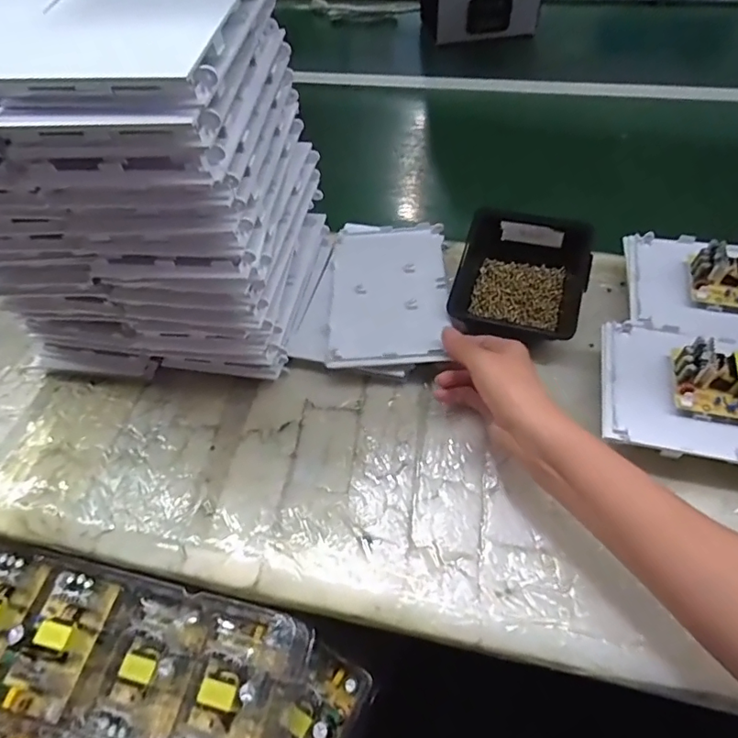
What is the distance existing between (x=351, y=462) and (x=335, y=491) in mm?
30

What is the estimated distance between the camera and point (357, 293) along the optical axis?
0.544 meters

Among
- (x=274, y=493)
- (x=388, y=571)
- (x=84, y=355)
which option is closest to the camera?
(x=388, y=571)

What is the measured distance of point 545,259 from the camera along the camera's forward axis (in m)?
0.561

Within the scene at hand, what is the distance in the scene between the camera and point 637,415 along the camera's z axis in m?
0.420

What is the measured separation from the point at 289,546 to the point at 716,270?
451 mm

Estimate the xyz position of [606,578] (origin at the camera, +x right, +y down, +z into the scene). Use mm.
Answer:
(178, 156, 392)

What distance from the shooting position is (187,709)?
1.411ft

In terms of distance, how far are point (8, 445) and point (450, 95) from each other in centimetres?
83.0

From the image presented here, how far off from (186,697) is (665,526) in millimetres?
390

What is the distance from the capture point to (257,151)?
14.81 inches

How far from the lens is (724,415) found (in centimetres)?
40.9

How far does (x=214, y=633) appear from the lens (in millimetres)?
443

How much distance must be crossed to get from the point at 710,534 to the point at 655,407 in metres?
0.133

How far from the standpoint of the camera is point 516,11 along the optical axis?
93.7cm

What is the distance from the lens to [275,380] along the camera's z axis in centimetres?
51.6

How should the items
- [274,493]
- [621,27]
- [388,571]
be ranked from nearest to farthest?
[388,571], [274,493], [621,27]

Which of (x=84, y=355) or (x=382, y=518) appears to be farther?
(x=84, y=355)

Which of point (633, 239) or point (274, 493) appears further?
point (633, 239)

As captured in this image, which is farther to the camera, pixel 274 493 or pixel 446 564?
pixel 274 493

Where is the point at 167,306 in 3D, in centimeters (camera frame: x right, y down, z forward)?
(-16.5, -5.1, 42.7)

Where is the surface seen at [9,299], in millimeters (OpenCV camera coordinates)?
(-323, -63, 470)

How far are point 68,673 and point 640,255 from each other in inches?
24.70
